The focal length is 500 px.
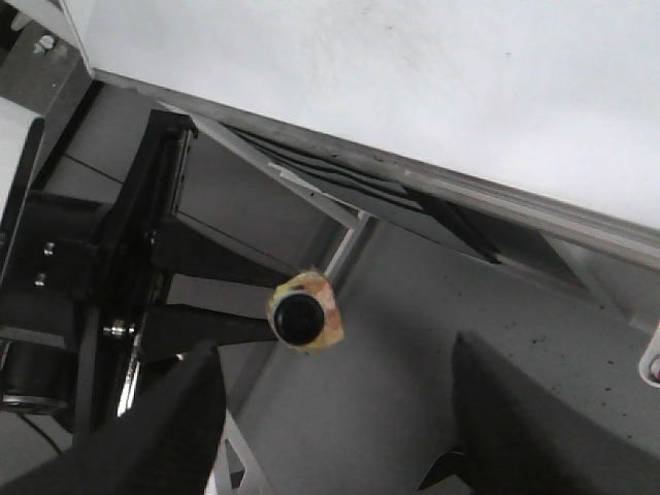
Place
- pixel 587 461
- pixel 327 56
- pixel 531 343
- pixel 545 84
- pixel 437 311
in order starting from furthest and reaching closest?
pixel 437 311 → pixel 531 343 → pixel 327 56 → pixel 545 84 → pixel 587 461

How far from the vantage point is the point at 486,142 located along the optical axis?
10.26 inches

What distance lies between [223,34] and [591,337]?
2.951 feet

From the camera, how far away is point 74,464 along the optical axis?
69 millimetres

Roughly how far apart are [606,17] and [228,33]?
311mm

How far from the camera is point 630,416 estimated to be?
903 mm

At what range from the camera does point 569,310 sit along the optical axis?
1.040 metres

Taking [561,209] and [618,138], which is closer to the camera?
[618,138]

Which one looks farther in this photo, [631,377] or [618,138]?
[631,377]

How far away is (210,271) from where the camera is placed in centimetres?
21.3

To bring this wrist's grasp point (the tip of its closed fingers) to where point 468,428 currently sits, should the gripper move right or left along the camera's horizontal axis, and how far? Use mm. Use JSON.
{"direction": "right", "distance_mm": 26}

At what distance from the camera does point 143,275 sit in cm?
21.8

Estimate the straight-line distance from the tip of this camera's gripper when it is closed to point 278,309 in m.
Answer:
0.040

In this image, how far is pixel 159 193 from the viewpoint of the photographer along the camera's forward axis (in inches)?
9.01

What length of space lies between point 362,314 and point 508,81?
3.826 ft

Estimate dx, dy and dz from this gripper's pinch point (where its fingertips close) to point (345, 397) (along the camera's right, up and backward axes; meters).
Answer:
(0.030, -0.381, -1.185)

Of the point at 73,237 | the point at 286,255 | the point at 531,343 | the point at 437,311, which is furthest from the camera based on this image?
the point at 286,255

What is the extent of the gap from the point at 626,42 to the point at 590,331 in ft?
3.071

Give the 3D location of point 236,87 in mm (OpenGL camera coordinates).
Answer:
(-87, 134, -453)

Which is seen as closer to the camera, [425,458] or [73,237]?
[73,237]

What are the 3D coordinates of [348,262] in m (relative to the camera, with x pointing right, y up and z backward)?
(0.040, -0.073, -1.443)

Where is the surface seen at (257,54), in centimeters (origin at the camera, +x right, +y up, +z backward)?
(-6.1, 14.4, -40.0)

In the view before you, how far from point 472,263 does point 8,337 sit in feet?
3.660

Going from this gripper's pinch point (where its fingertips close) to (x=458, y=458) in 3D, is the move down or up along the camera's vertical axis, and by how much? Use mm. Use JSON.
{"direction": "down", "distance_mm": 378}

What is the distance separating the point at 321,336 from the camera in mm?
154

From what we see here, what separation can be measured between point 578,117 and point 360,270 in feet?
3.998

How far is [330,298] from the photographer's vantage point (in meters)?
0.162
